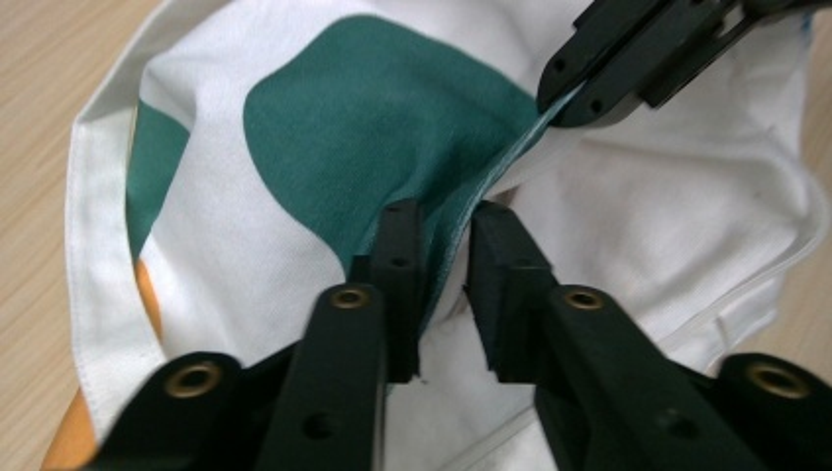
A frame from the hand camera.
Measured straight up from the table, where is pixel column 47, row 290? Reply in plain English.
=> Pixel column 47, row 290 is 0.0 centimeters above the table.
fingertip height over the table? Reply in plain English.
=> The tool tip's height over the table is 10.9 centimeters.
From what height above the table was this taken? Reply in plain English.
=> The camera is 21.5 centimeters above the table.
